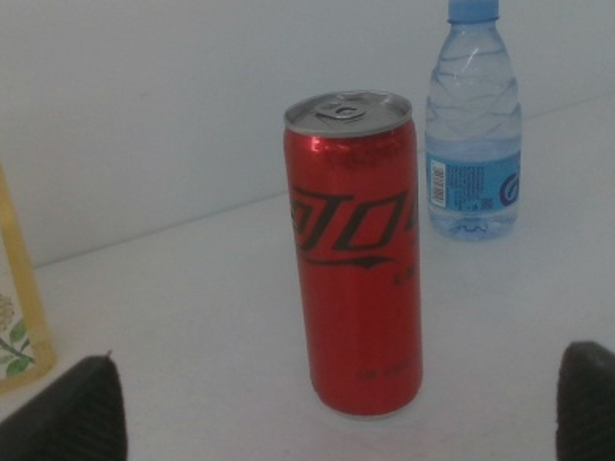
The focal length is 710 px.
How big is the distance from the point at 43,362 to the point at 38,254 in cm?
14.8

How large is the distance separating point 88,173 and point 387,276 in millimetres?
302

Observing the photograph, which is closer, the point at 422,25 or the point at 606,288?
the point at 606,288

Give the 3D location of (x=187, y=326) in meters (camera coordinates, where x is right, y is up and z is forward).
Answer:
(-0.074, -0.059, 0.442)

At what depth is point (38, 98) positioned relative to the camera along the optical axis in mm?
491

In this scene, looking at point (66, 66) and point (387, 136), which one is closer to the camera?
point (387, 136)

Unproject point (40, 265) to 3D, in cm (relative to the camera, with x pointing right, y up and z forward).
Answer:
(-20.0, -2.6, 53.7)

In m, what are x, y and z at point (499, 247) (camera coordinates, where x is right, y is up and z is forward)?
(0.135, -0.012, 0.501)

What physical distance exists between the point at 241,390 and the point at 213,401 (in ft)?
0.05

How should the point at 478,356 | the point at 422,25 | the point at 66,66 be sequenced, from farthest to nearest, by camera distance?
the point at 422,25 → the point at 66,66 → the point at 478,356

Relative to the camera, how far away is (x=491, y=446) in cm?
32.7

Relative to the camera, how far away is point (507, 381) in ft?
1.21

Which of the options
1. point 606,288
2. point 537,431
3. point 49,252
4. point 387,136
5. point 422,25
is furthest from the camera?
point 422,25

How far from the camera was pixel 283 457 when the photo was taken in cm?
33.3

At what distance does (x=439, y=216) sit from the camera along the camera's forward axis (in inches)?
19.78

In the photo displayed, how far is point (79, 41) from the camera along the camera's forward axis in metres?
0.49

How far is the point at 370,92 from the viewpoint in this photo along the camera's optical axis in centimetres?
62.3

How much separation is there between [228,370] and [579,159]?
401 mm

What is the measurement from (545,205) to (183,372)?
31.7 centimetres

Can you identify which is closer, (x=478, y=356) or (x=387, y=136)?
(x=387, y=136)

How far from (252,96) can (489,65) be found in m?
0.20

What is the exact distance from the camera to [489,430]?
0.34 metres

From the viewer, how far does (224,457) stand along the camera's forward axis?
336 millimetres
